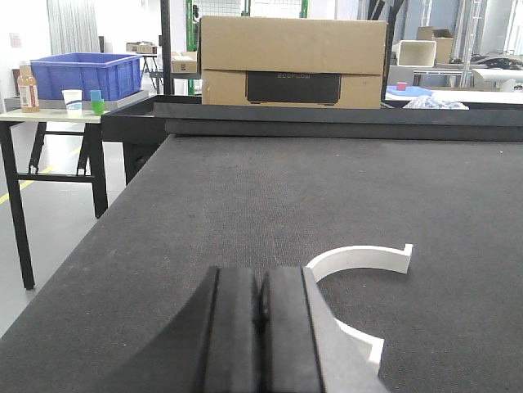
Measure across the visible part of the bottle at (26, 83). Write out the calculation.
Real span: about 18.6 cm
Endpoints: (24, 61), (30, 112)
Span in pixels = sqrt((30 - 24)^2 + (112 - 61)^2) = 51 px
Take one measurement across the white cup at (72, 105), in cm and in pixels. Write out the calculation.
Real span: about 8.9 cm
Endpoints: (72, 89), (72, 115)
Span in pixels = 115 - 89 = 26 px
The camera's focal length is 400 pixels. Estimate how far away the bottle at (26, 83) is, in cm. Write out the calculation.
Depth = focal length * real span / span in pixels = 400 * 18.6 / 51 = 145.9 cm
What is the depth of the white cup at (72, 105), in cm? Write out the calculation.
Depth = focal length * real span / span in pixels = 400 * 8.9 / 26 = 136.9 cm
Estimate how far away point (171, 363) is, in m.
0.073
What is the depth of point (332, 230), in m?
0.520
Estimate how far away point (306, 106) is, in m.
1.021
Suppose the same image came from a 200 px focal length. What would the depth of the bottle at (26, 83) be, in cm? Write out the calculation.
Depth = focal length * real span / span in pixels = 200 * 18.6 / 51 = 72.9 cm
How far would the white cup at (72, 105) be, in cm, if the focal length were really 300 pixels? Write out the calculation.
Depth = focal length * real span / span in pixels = 300 * 8.9 / 26 = 102.7 cm
